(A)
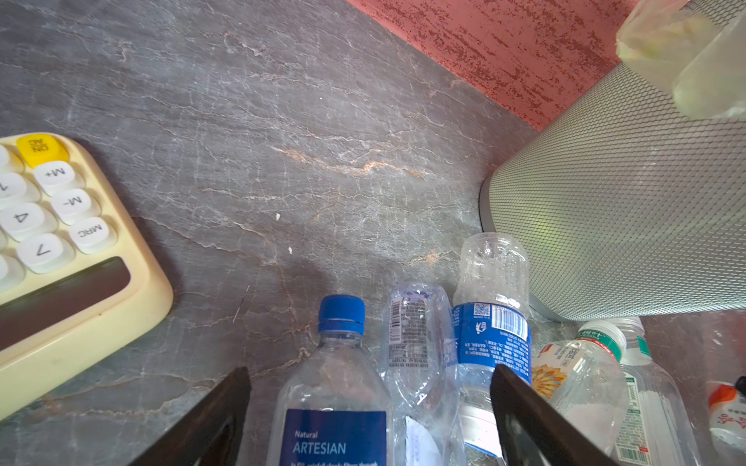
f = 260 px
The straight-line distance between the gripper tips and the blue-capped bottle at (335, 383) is 2 in.
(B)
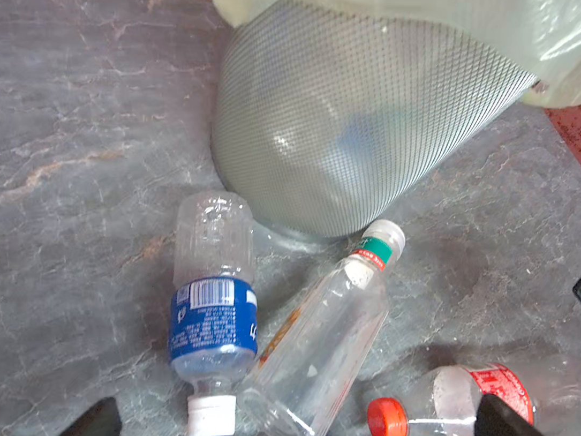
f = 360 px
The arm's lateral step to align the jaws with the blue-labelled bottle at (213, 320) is 2 in left.
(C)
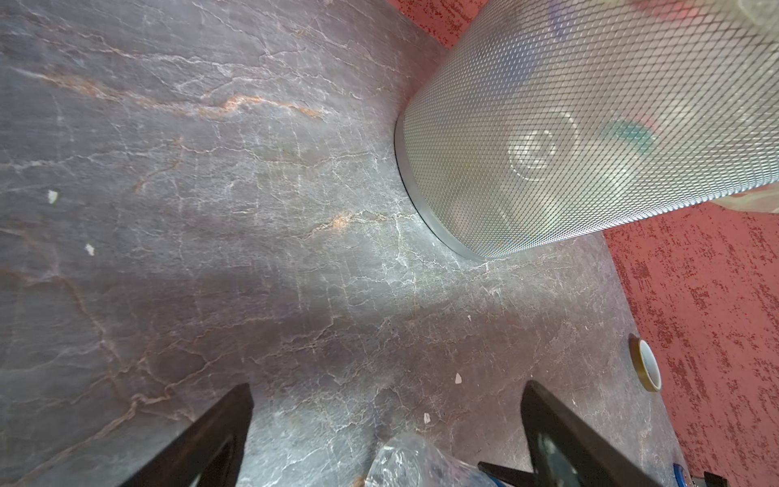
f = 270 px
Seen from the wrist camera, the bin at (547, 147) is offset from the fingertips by 5 in right.
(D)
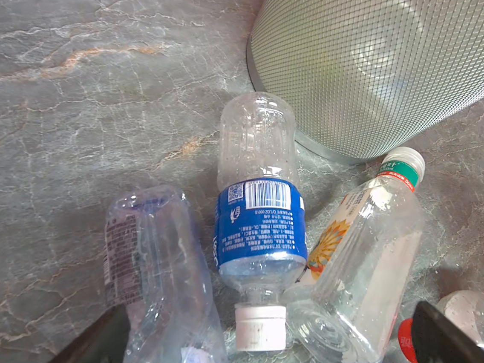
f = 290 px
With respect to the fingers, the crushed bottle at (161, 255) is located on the left.
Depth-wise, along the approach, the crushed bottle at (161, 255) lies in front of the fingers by 2 in.
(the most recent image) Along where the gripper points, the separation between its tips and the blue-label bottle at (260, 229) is 3 in.
